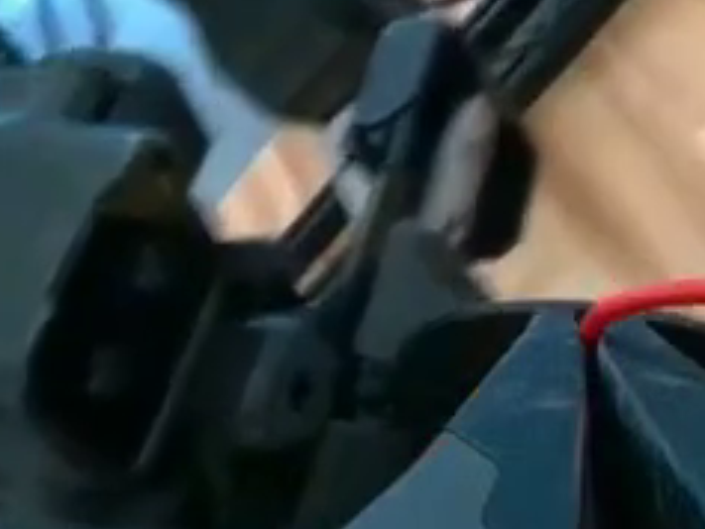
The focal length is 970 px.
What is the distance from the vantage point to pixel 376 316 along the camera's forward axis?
0.538 feet

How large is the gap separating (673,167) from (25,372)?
0.377 metres

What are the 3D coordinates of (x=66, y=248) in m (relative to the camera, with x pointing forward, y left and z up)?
(0.140, 0.038, 0.003)

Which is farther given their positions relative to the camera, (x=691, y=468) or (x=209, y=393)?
(x=209, y=393)

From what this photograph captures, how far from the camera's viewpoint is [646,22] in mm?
491

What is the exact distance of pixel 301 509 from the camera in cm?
15.8

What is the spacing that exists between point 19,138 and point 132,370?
39 mm

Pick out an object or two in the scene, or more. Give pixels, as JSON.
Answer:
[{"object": "red wire", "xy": [599, 310]}]

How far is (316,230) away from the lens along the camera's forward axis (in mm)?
626

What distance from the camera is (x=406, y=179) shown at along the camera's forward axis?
0.192 m

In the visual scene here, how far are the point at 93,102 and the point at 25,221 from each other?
0.024 metres

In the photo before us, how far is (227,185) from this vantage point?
75.6 cm

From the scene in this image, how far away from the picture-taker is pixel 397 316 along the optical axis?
0.164 meters

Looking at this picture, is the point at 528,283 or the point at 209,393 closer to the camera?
the point at 209,393

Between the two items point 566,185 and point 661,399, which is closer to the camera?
point 661,399

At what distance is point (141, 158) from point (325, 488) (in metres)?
0.057

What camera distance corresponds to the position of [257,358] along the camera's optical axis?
17.0cm

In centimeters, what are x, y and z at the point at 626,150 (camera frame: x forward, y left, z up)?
(47.8, -14.1, 5.9)
